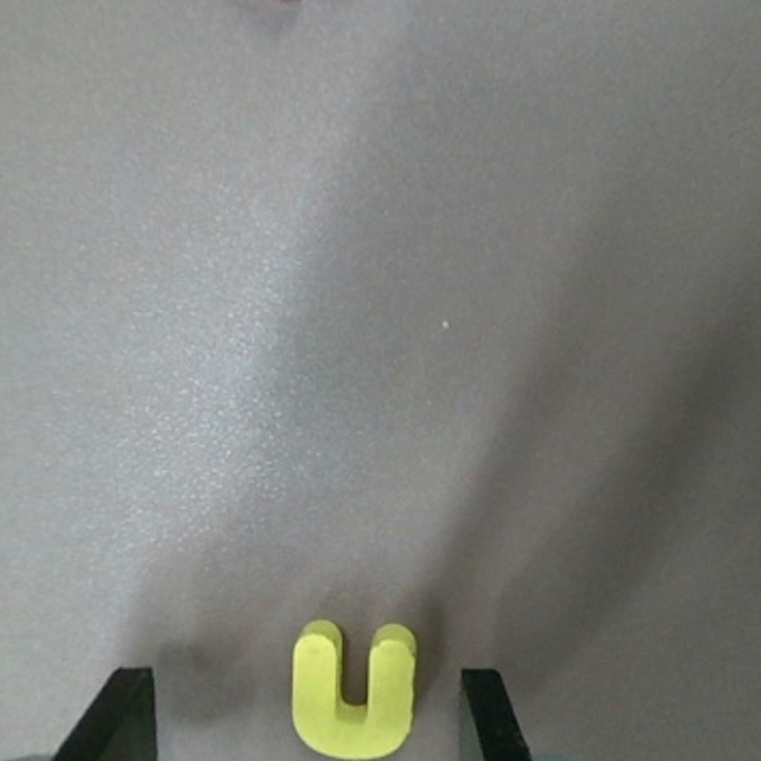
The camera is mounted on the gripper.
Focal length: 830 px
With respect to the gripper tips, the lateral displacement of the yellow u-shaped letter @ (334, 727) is 0.6 cm to the right.
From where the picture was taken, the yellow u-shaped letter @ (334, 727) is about 15.8 cm away.
